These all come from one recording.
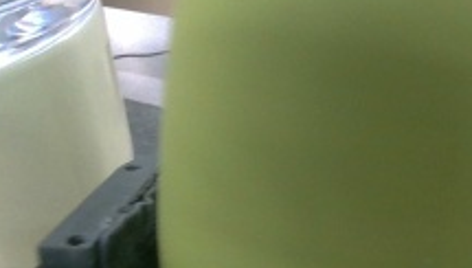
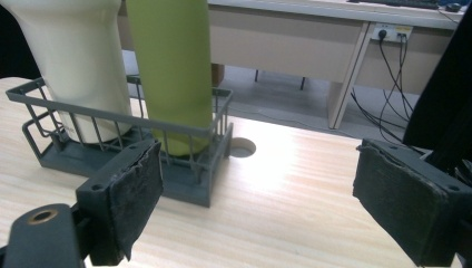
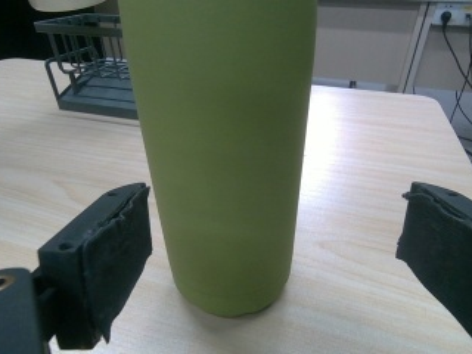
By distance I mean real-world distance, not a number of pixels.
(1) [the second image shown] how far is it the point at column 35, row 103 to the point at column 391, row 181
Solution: 315 mm
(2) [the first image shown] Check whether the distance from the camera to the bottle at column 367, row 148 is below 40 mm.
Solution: no
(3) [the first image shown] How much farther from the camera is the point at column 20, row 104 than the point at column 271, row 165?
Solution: 30 mm
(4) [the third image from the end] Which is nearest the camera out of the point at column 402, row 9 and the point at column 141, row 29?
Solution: the point at column 402, row 9
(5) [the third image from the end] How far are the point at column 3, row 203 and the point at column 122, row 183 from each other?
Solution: 23 mm
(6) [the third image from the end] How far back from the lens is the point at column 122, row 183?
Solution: 89 mm
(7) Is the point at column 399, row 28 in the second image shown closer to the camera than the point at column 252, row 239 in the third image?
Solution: no
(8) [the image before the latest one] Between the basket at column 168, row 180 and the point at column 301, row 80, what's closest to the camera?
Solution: the basket at column 168, row 180
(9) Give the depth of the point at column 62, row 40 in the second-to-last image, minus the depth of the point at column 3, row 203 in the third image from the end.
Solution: 121 mm
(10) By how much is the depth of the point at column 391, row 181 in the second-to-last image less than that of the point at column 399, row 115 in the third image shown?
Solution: 321 mm
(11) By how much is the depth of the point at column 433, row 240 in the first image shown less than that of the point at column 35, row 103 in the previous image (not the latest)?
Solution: 192 mm
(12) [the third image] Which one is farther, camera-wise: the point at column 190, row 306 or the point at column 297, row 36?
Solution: the point at column 190, row 306
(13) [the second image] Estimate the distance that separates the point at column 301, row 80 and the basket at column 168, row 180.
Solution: 2210 mm
